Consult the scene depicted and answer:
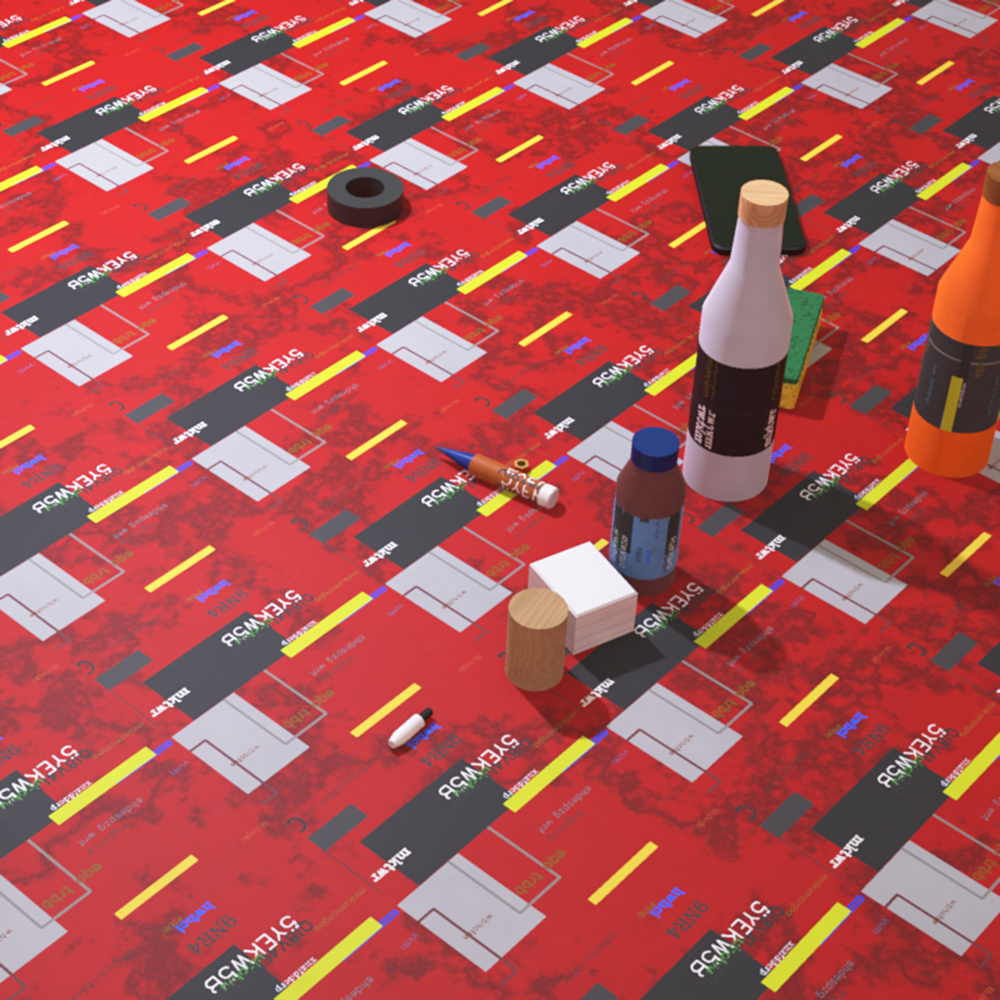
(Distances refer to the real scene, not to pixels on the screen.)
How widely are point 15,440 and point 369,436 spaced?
0.248m

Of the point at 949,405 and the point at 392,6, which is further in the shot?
the point at 392,6

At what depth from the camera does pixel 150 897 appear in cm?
114.6

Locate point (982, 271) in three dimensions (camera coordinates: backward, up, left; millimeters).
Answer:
(-1353, 150, -317)

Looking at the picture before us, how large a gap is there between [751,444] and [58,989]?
58.4 centimetres

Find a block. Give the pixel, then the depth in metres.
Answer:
[587, 595], 1.294 metres

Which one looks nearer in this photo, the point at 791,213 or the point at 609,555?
the point at 609,555

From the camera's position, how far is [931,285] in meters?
1.633

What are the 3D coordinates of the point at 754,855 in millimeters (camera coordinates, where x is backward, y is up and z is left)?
(-1185, -205, -147)

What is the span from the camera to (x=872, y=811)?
1.213 m

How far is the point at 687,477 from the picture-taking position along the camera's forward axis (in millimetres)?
1433

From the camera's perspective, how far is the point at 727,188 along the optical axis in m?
1.716

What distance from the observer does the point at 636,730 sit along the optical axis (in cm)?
125.6

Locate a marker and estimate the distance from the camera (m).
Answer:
(505, 477), 1.413 m

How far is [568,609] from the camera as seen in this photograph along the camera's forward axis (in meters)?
1.286

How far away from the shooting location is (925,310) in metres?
1.607

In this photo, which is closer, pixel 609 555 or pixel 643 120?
pixel 609 555

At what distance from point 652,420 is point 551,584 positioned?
0.232m

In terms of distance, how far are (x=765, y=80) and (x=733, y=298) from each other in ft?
2.000
